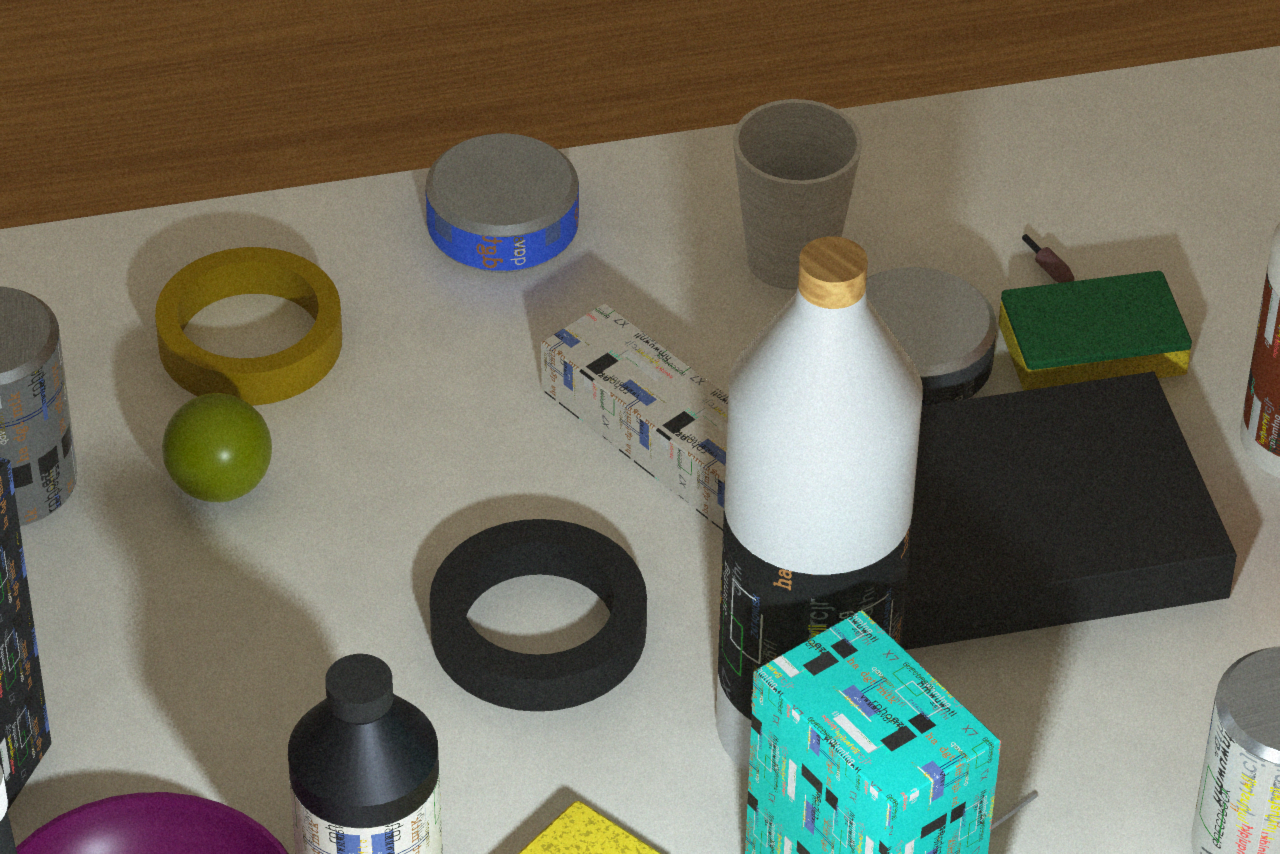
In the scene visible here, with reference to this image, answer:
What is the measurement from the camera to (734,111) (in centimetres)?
321.4

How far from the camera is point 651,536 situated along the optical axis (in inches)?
79.88

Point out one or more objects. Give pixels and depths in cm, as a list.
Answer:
- can (502, 202): 215.8 cm
- sponge (1094, 330): 210.5 cm

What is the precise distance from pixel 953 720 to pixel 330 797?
28.2cm

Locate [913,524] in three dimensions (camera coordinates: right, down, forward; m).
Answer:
(0.139, 0.049, 1.990)

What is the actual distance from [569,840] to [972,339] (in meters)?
0.398

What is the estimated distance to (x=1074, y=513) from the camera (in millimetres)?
1997

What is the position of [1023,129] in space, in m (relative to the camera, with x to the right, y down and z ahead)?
(0.221, -0.172, 2.260)

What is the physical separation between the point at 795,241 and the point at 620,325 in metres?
0.114

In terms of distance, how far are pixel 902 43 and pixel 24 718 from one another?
1.557m

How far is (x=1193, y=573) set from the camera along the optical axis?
1.982 meters

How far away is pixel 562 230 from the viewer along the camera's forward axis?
216.5cm

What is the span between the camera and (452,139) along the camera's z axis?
3185mm

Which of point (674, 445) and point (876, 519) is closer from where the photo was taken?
point (876, 519)

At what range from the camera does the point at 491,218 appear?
2.149 m

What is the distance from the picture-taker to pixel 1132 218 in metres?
2.207

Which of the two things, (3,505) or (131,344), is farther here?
(131,344)

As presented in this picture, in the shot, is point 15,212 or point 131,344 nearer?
point 131,344
